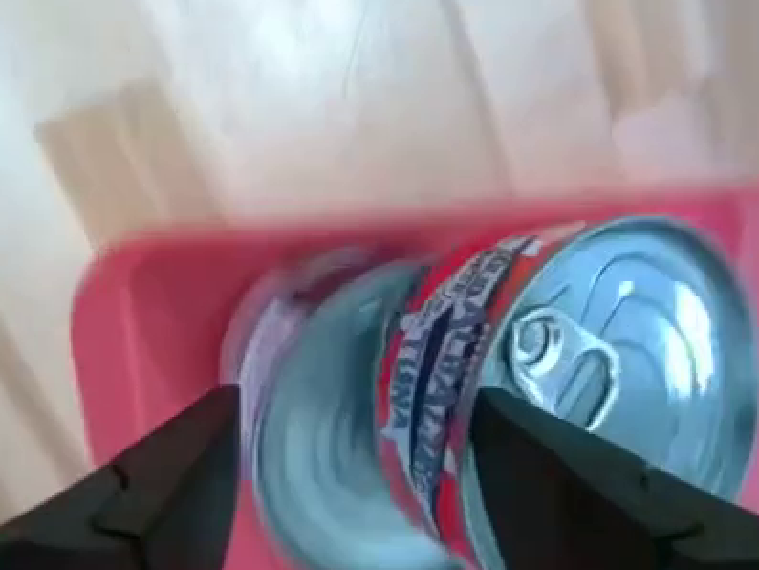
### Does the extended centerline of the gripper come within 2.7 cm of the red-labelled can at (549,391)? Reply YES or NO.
NO.

